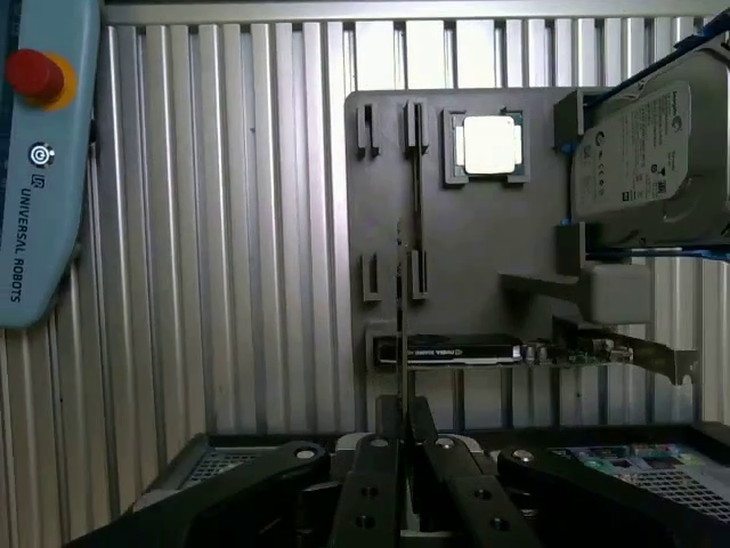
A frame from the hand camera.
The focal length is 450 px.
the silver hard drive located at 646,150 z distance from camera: 25.9 cm.
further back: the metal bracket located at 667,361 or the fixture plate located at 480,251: The fixture plate.
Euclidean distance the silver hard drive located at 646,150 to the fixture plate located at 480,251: 12.8 cm.
